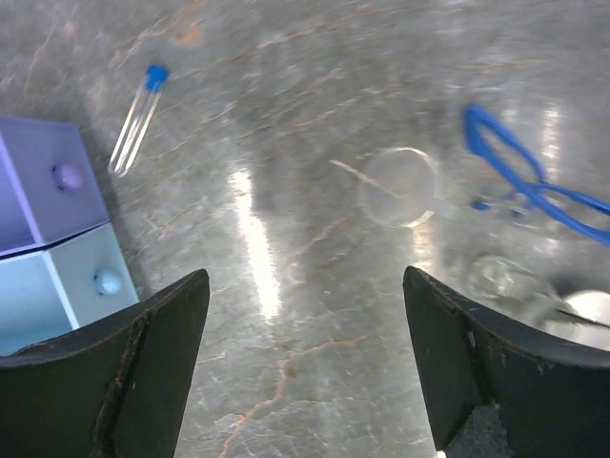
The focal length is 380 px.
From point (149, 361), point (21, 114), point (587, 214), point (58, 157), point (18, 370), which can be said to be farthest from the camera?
point (587, 214)

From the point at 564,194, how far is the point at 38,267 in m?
0.406

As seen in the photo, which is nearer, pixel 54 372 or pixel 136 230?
pixel 54 372

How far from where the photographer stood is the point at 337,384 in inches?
12.93

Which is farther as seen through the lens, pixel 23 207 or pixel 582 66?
pixel 582 66

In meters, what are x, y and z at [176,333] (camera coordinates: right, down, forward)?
(-0.041, 0.031, 0.114)

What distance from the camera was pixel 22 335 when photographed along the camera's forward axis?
30.1 centimetres

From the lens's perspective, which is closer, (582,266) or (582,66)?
(582,66)

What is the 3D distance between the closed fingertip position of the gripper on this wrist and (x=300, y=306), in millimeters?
167

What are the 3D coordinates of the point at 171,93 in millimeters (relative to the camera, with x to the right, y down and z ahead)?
(-100, -98, 267)

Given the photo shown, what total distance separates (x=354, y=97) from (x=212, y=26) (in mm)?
111

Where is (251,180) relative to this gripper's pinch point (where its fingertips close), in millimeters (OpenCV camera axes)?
(-43, -56, 135)

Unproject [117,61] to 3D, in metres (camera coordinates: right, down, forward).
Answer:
(-0.136, -0.119, 0.261)

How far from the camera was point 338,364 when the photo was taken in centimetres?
32.4

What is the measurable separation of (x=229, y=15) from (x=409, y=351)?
29.9 centimetres

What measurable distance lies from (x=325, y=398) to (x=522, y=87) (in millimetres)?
299

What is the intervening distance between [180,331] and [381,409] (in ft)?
0.909

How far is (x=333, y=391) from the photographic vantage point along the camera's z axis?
330mm

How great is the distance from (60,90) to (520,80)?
1.098 feet

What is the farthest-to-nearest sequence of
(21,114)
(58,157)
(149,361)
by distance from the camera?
1. (21,114)
2. (58,157)
3. (149,361)

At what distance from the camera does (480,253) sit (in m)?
0.304

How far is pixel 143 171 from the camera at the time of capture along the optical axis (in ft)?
0.916

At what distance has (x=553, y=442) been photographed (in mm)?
62

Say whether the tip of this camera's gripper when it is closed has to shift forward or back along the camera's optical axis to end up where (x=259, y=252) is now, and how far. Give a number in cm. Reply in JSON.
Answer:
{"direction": "forward", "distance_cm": 14.8}

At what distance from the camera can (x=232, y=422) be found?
334 millimetres

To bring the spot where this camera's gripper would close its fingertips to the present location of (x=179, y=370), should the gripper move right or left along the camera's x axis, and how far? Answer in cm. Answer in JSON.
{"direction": "left", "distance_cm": 3.9}

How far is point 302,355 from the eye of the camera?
32.1 cm
